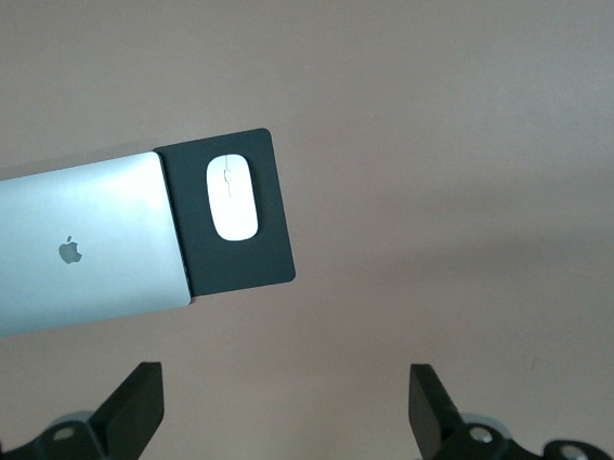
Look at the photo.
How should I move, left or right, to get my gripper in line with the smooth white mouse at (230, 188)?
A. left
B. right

A

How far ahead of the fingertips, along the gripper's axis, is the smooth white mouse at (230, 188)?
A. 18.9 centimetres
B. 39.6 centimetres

B

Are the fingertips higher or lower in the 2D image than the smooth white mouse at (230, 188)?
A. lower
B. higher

A

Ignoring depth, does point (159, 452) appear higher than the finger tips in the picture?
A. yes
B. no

B

